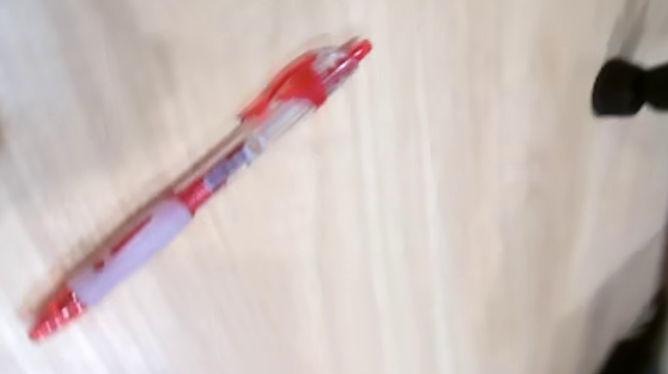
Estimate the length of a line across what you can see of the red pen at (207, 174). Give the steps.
Real size ≈ 15.5 cm
Endpoints: (31, 339), (356, 36)
Apparent size = √((356 - 31)² + (339 - 36)²) = 444 px
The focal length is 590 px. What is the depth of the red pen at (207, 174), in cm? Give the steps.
Distance = focal length · real size / apparent size = 590 · 15.5 / 444 = 20.6 cm
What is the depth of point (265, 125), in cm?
20.2
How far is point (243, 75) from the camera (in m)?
0.197
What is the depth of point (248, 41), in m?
0.193
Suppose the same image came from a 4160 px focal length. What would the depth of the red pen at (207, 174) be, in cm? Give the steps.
Distance = focal length · real size / apparent size = 4160 · 15.5 / 444 = 145.2 cm
